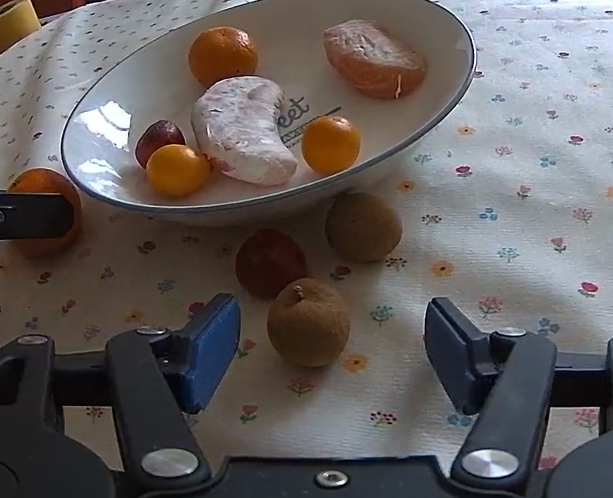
Operator: How far would I have to move to get from the point at column 225, row 234 to the point at column 192, row 347 in a straight line (centimeters)? Leave out the unit.
Robot: 13.6
Operator: Figure out whether the point at column 117, row 269 or the point at column 486, row 238 is nearer the camera.
Robot: point at column 486, row 238
Operator: Tell me: the point at column 192, row 347 or the point at column 225, row 234, which is nearer the camera?
Robot: point at column 192, row 347
Operator: Please determine how far apart the point at column 486, row 238 and the point at column 188, row 4 are. [centimeters] Leave out the unit.
Robot: 41.7
Operator: Which is further off, the point at column 229, row 183 or the point at column 188, row 4?
Robot: point at column 188, row 4
